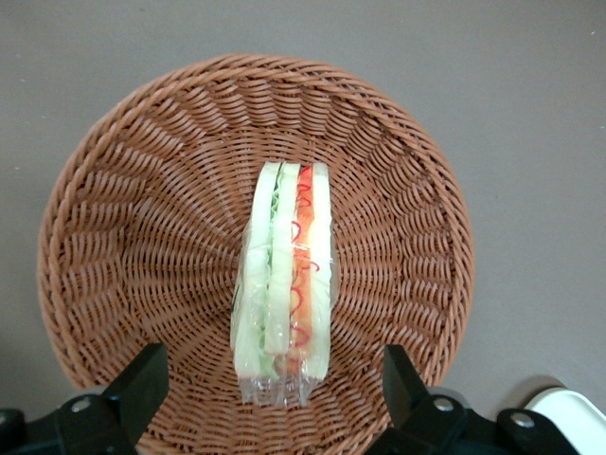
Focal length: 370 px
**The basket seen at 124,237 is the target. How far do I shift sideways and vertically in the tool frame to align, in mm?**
126 mm left, then 29 mm up.

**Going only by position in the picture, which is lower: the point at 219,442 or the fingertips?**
The point at 219,442.

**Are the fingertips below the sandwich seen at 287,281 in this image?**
Yes.

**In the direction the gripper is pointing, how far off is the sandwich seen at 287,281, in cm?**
Approximately 4.2 cm.

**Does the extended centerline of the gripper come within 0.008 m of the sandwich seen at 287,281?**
No.

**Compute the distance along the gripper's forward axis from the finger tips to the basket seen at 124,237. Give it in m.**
Approximately 0.124 m.

